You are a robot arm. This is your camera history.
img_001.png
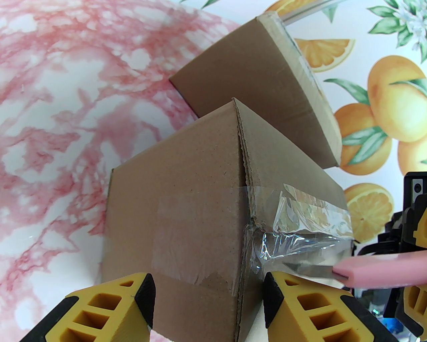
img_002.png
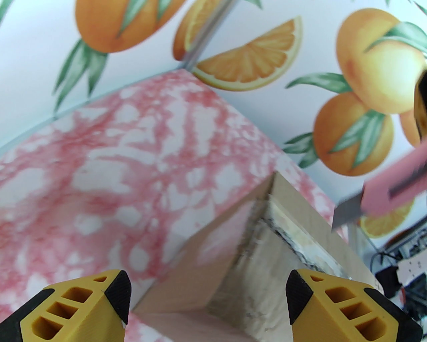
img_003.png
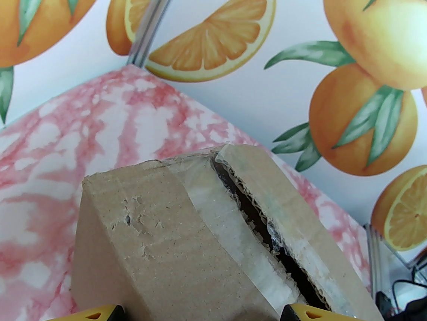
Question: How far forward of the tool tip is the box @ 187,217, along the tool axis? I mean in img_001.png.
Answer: 0.033 metres

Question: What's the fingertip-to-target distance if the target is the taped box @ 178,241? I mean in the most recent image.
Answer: 0.028 metres

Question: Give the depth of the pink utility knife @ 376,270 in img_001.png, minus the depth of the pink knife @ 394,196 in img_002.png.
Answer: -0.023 metres

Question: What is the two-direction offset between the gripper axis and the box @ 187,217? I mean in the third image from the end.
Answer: left by 0.004 metres; up by 0.008 metres

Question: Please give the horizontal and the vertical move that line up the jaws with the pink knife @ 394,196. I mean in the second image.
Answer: right by 0.095 metres; up by 0.037 metres

